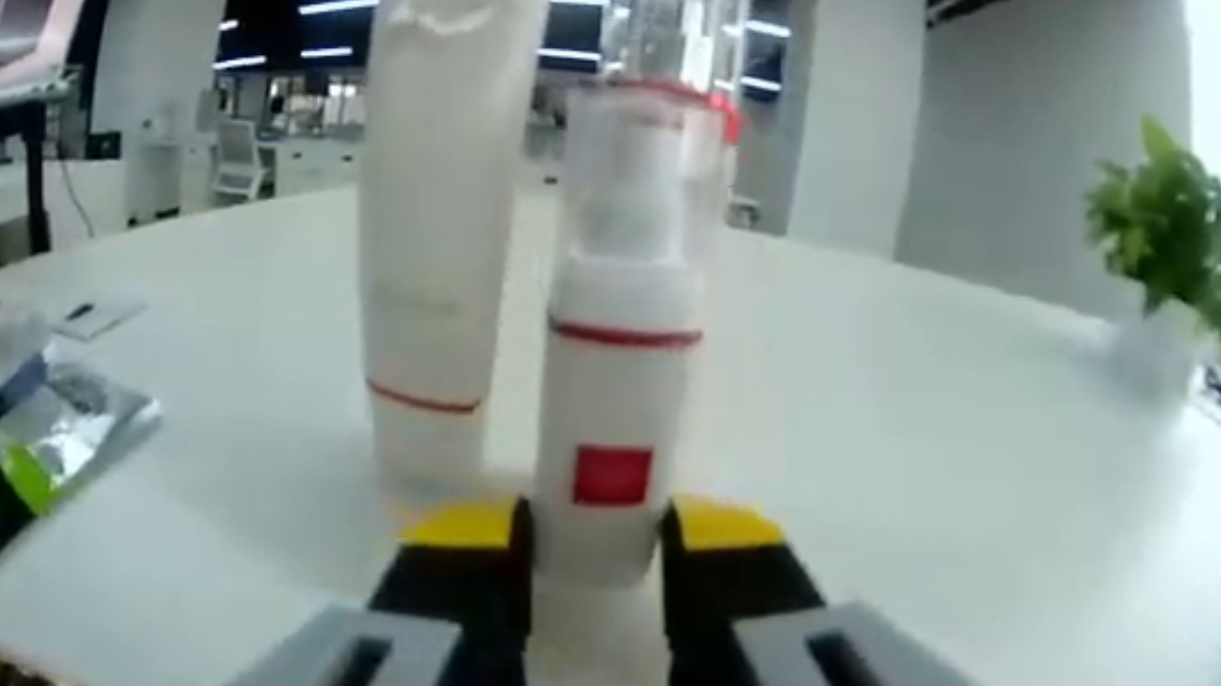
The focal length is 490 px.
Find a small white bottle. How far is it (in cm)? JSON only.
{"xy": [652, 133], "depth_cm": 8.4}
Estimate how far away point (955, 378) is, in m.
0.304
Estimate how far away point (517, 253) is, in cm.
48.1
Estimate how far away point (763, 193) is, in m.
2.987
